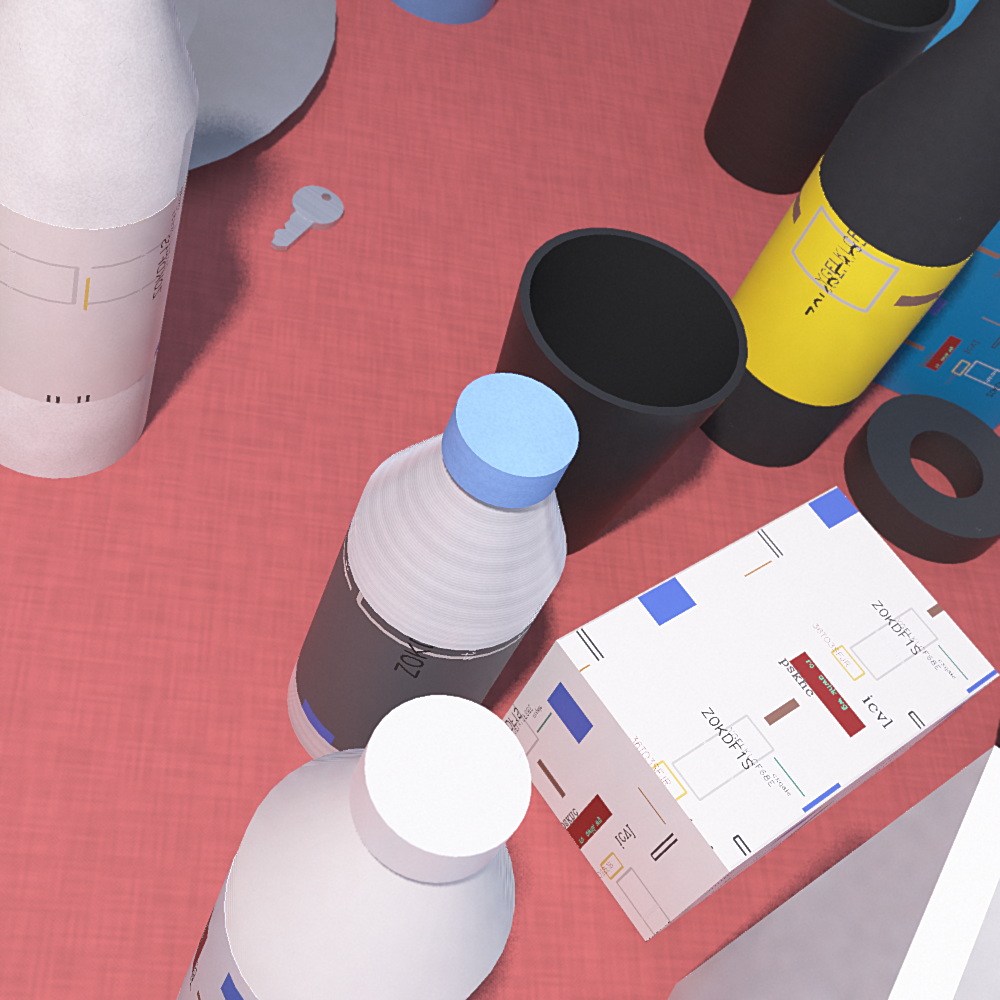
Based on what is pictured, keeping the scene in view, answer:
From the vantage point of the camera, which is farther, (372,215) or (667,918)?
(372,215)

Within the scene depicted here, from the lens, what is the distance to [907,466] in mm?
556

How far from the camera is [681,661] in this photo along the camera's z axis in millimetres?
420

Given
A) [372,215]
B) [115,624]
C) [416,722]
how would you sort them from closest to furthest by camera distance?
[416,722] → [115,624] → [372,215]

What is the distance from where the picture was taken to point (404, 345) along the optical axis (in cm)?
54.0

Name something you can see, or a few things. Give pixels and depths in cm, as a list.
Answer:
- key [308, 215]: 55.8 cm
- cup [626, 349]: 49.2 cm

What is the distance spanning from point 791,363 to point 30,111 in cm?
27.7

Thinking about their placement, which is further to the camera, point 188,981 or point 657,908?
point 657,908

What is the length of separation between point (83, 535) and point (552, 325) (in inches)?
6.56

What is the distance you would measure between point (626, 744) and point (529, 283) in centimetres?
14.0

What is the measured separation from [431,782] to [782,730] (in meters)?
0.19

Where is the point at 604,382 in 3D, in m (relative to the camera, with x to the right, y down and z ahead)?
(0.036, -0.041, 0.505)

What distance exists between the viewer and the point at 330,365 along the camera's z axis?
524 mm

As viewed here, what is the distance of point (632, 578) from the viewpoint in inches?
20.12

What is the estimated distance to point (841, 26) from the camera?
1.879 ft

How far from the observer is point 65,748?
0.42 m

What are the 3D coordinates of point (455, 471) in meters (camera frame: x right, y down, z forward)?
(-0.010, -0.007, 0.337)

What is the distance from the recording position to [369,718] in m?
0.40
